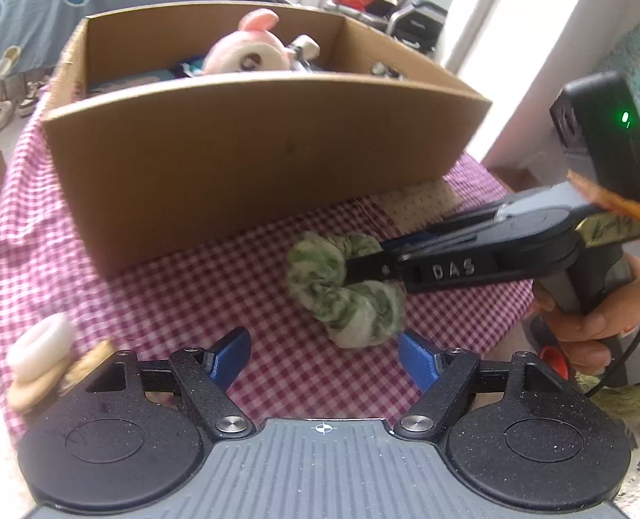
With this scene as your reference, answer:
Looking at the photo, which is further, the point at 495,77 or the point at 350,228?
the point at 495,77

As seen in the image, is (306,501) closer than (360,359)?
Yes

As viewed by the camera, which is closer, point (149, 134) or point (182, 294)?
point (149, 134)

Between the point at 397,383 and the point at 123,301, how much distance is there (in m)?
0.175

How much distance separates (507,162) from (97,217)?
1.291m

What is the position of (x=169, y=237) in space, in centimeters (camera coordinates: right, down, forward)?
(-9.2, -1.3, 17.4)

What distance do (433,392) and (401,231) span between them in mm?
203

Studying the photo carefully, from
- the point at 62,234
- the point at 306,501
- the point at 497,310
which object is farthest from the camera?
the point at 497,310

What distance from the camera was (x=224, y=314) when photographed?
0.577 ft

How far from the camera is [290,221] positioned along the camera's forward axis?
0.764 ft

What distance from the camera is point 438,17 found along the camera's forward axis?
93.9cm

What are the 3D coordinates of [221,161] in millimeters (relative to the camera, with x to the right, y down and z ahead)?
(-52, -52, 154)

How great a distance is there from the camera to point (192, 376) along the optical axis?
0.262 ft

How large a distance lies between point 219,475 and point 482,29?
122.8 cm

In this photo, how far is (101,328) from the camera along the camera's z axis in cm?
14.6

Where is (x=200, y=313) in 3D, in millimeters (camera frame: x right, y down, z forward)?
(-70, 32, 172)

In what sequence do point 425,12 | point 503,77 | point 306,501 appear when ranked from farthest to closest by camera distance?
point 425,12 → point 503,77 → point 306,501

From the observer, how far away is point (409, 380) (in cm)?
18.3

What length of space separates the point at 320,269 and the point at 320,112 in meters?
0.089

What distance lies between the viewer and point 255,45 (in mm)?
223

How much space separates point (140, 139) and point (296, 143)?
90 mm

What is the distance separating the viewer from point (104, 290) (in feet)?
0.522

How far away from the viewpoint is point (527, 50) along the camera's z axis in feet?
2.124
